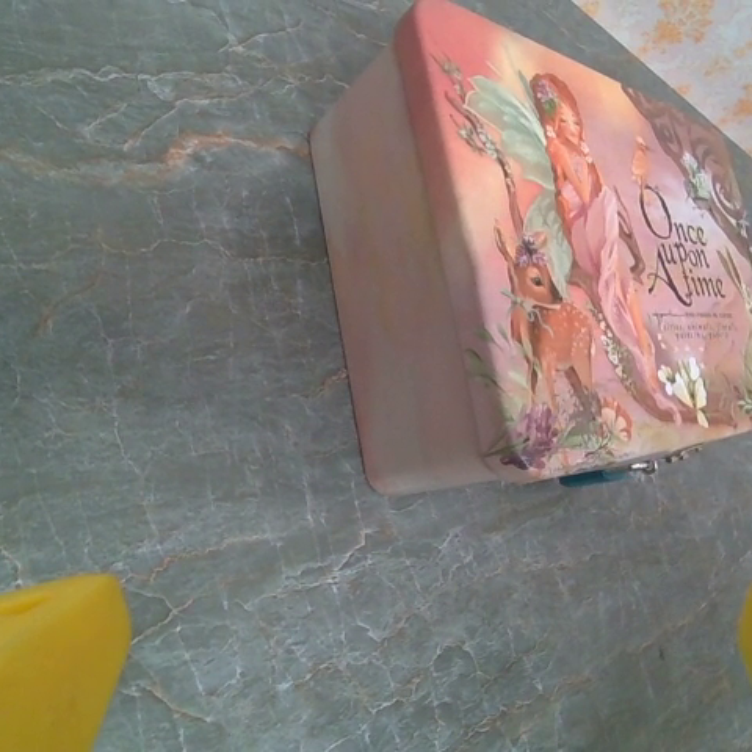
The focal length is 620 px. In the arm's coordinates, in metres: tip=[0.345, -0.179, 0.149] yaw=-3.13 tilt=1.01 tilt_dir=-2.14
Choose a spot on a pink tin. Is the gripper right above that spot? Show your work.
Pink tin: pixel (555, 312)
Going straight down, the gripper lands at: (151, 600)
Error right in the image ≈ 0.100 m
Error up in the image ≈ 0.097 m
Image right, in the arm's axes = (cos(yaw), sin(yaw)) = (cos(-3.13), sin(-3.13)) = (-1.000, -0.012)
Image up, in the arm's axes = (-sin(yaw), cos(yaw)) = (0.012, -1.000)
Move = error right × image right + error up × image up = 0.100 × (-1.000, -0.012) + 0.097 × (0.012, -1.000) = (-0.099, -0.098) m
Goal = tip + move = (0.345, -0.179) + (-0.099, -0.098) = (0.246, -0.277) m
Length of the move = √((-0.099)² + (-0.098)²) = 0.139 m
Lined up (within 0.02 m)? 0.139 ≥ 0.02, so no
